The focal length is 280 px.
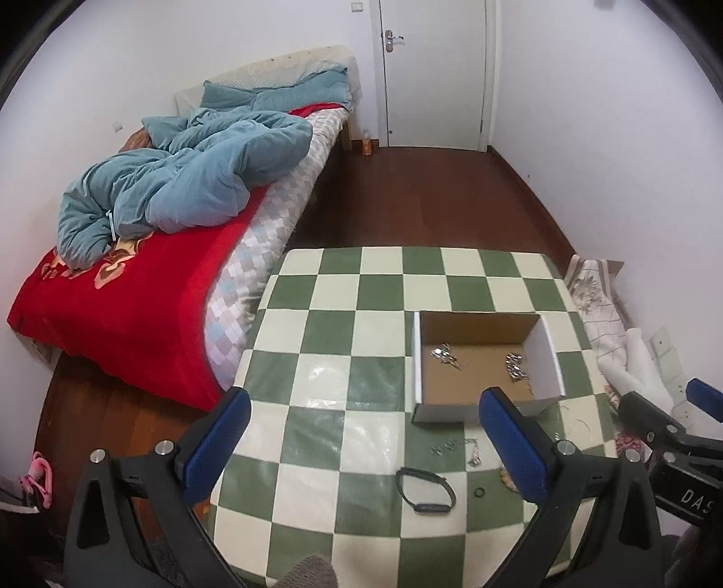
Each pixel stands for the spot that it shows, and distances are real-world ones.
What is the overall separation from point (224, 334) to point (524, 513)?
1.693 ft

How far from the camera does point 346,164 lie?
1854 millimetres

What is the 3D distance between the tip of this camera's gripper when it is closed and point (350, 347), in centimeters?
26.5

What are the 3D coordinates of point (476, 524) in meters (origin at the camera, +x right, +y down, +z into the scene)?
(0.130, 0.250, 0.227)

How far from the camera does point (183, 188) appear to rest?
0.47 meters

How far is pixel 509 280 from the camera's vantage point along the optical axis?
0.45 m

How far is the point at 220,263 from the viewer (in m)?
0.47

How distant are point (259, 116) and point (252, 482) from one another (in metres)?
1.00

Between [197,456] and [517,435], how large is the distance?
10.1 cm

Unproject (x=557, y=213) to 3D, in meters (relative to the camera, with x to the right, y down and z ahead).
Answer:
(1.031, -0.499, 1.151)

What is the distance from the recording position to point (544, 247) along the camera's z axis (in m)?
1.18

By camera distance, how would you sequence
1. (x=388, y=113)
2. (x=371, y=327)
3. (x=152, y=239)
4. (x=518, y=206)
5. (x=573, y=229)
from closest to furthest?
1. (x=371, y=327)
2. (x=152, y=239)
3. (x=573, y=229)
4. (x=518, y=206)
5. (x=388, y=113)

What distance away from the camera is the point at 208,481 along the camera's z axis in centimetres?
6.5

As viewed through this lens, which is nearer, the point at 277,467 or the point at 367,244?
the point at 277,467

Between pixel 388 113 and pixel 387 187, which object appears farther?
pixel 388 113

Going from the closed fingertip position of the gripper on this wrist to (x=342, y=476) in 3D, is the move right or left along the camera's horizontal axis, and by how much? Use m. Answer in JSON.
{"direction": "left", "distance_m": 0.025}

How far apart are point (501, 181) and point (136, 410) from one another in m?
2.41

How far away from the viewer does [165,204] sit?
489mm

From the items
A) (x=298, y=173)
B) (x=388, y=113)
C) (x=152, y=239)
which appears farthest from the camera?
(x=388, y=113)

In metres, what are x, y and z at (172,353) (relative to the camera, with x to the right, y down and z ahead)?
(-0.370, 0.089, 0.440)

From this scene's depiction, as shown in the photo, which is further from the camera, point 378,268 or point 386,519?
point 378,268

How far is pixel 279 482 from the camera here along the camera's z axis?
10.90 inches

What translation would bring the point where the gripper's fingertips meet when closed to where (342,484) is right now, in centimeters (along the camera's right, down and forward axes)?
(-2.4, 17.1, 14.5)

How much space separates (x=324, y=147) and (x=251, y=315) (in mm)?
884

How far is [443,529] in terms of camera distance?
230 mm

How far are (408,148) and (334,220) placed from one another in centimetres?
122.1

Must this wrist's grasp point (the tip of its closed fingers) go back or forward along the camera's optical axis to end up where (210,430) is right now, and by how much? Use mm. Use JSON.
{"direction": "back", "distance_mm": 55}
